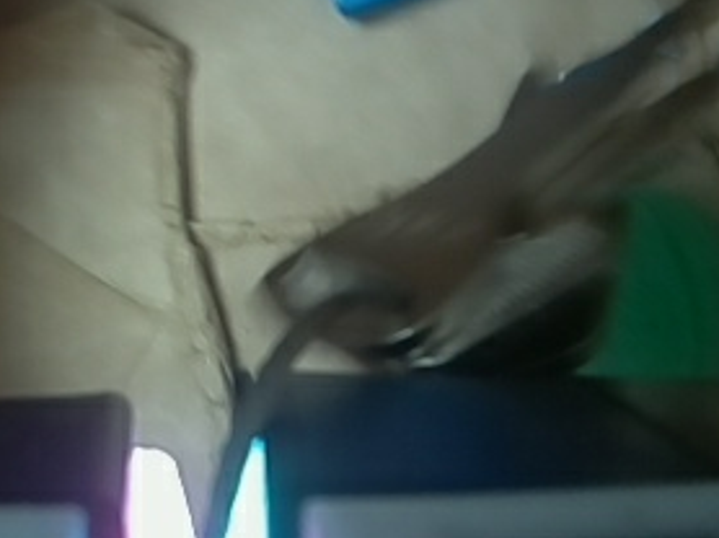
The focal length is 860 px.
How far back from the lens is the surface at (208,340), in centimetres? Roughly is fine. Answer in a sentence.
The distance from the camera to the surface at (208,340) is 18 centimetres.
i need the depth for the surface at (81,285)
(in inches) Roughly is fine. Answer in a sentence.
The surface at (81,285) is at a depth of 7 inches.
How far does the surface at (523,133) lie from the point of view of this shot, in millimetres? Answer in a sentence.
In this image, the depth of the surface at (523,133) is roughly 172 millimetres.
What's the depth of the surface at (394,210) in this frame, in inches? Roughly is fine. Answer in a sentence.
The surface at (394,210) sits 7 inches from the camera.
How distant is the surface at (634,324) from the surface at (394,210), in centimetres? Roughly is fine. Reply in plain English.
Straight-line distance, the surface at (394,210) to the surface at (634,324): 5 centimetres.
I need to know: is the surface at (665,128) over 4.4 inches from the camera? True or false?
true
